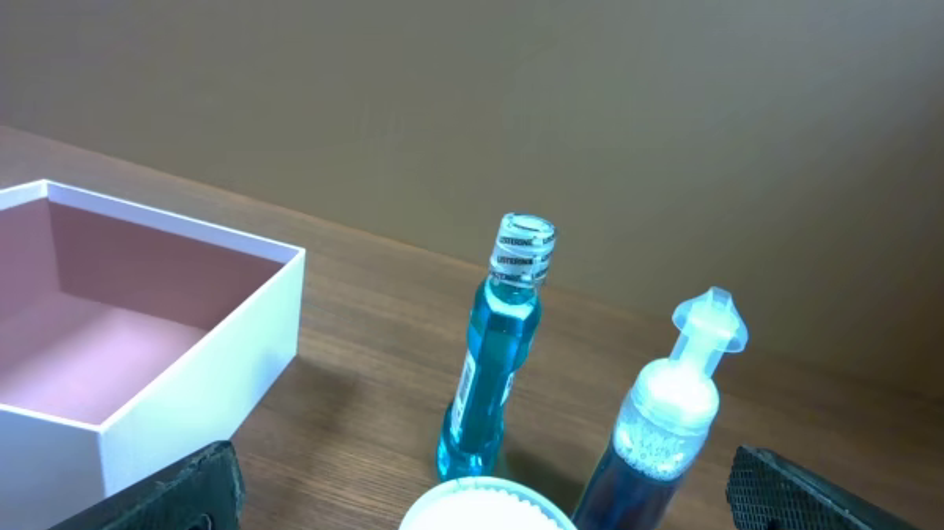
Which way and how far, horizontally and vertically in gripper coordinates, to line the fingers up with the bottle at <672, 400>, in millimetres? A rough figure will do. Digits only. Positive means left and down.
(-82, 82)
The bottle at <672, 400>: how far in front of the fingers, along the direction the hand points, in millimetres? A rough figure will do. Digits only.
127
